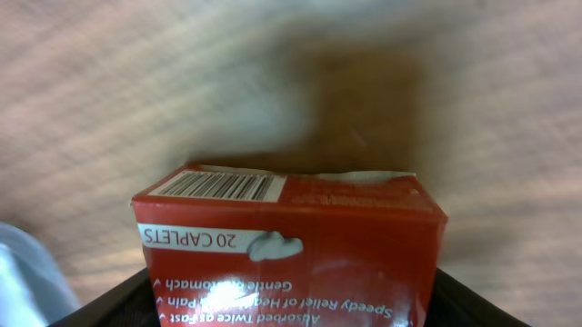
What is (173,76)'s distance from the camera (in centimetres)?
8.5

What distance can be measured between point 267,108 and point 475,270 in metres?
0.086

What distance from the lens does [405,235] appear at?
0.204 ft

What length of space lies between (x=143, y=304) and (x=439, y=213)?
0.233 feet

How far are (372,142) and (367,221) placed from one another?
0.031 metres

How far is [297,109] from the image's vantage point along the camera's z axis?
0.085 meters

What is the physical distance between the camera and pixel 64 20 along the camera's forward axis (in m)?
0.082

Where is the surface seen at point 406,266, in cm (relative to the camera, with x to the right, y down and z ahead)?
(2.6, 2.3, 6.4)

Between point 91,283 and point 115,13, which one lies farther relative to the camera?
point 91,283

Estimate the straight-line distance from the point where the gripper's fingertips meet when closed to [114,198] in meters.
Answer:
0.064

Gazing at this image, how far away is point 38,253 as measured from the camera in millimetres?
110

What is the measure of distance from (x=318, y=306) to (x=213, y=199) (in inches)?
1.38

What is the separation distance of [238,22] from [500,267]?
0.111m

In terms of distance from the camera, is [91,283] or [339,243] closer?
[339,243]

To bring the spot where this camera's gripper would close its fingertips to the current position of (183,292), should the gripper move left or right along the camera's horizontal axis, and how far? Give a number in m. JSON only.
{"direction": "left", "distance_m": 0.025}

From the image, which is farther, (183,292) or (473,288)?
(473,288)

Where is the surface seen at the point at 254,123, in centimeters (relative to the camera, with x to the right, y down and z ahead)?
(-1.0, -1.2, 8.7)

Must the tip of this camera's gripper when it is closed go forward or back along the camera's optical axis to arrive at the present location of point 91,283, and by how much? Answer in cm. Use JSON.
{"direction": "forward", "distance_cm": 2.0}

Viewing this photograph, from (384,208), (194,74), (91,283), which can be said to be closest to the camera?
(384,208)

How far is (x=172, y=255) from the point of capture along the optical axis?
0.220 feet

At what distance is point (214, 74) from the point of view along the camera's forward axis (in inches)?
3.28

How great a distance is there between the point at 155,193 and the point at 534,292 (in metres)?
0.123

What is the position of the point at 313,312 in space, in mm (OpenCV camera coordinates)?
(6, 36, 69)

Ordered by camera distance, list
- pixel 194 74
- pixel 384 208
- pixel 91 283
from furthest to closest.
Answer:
1. pixel 91 283
2. pixel 194 74
3. pixel 384 208

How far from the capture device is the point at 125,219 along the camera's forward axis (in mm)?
103

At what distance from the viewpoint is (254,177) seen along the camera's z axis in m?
0.082

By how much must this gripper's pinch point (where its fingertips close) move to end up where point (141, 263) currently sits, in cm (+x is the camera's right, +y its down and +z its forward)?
(-5.4, 0.3, 1.4)
